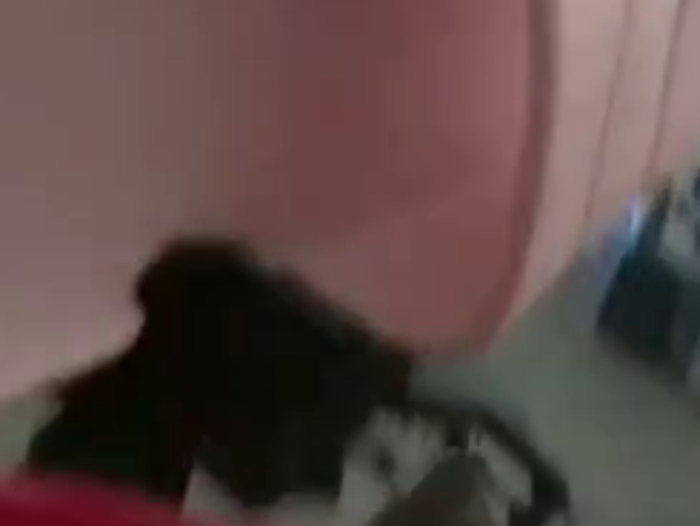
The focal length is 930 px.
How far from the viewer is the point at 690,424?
4.19 metres

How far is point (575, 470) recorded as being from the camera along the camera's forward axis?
3.33 meters

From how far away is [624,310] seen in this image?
496.4 centimetres

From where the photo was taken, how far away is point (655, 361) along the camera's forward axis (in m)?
4.86

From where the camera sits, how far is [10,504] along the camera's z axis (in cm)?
51.9

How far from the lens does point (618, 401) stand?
415.8 centimetres

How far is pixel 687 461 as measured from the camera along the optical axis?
3711 mm
